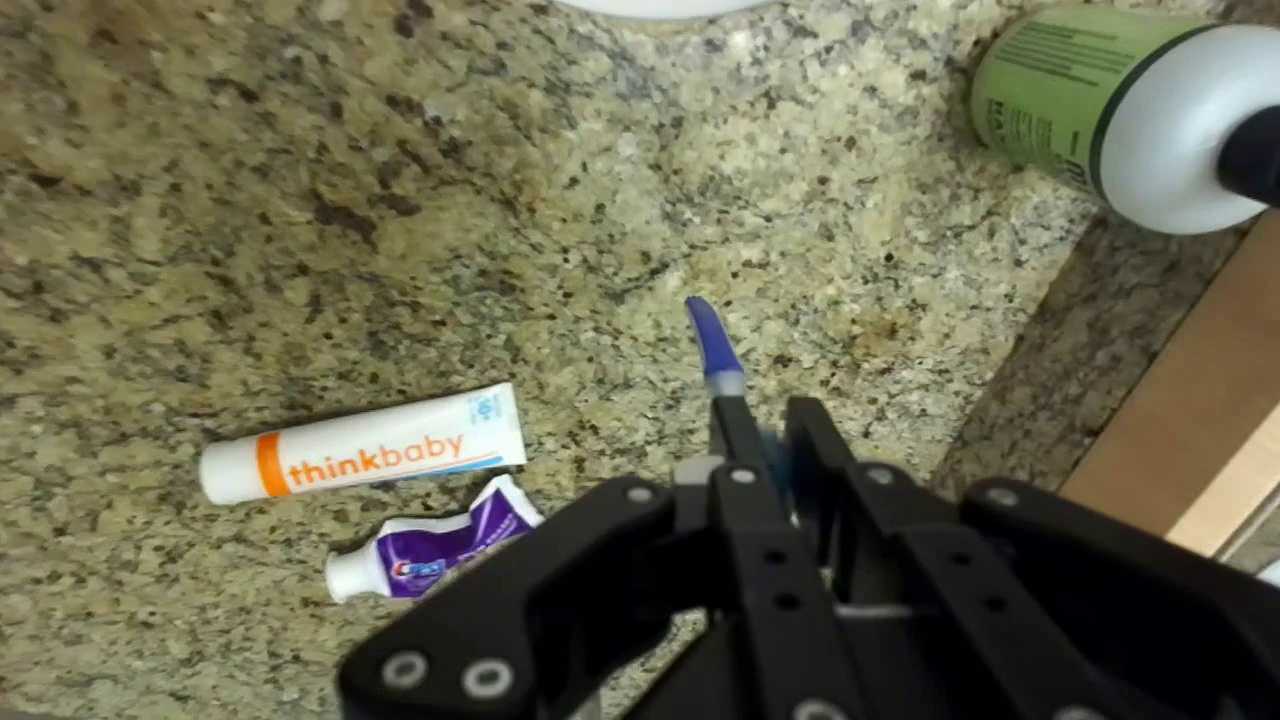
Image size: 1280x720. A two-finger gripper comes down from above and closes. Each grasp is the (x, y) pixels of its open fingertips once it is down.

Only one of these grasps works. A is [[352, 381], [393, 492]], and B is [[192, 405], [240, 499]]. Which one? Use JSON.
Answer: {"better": "A", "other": "off_balance"}

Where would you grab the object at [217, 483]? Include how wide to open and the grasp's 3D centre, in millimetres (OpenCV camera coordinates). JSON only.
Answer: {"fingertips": [[321, 389], [390, 488]], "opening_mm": 72, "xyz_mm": [-153, 42, 399]}

